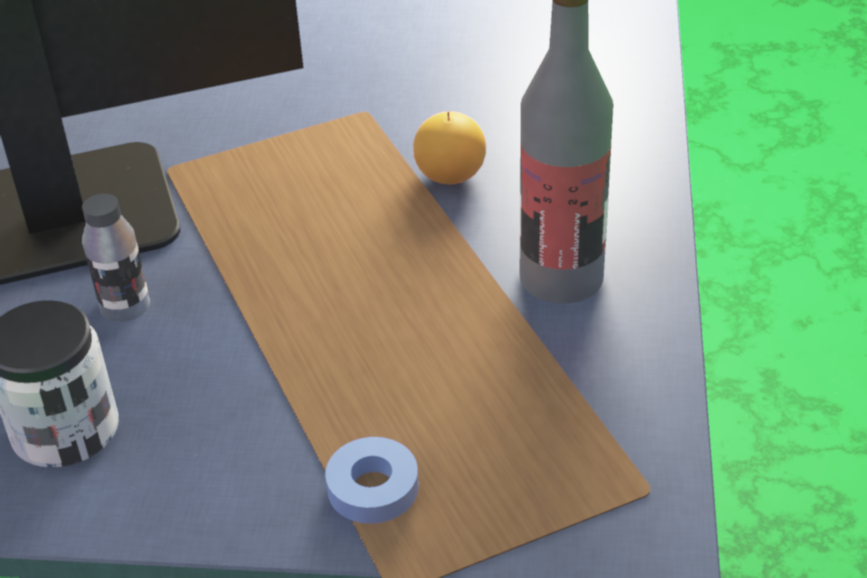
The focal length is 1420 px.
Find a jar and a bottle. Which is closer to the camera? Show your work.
Jar: at (53, 385), depth ≈ 106.8 cm
Bottle: at (114, 260), depth ≈ 120.8 cm
Comparison: 106.8 < 120.8
Closer: jar
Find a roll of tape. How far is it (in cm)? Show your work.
Position in the image: (375, 498)
Endpoints: (327, 486), (417, 474)
Size in the image = √((417 − 327)² + (486 − 474)²) = 91 px
Actual size ≈ 6.9 cm
Depth = focal length × actual size ÷ size in the image = 1420 × 6.9 ÷ 91 = 107.7 cm
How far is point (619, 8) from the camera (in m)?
1.618
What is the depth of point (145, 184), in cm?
138.6
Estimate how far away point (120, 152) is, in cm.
142.8
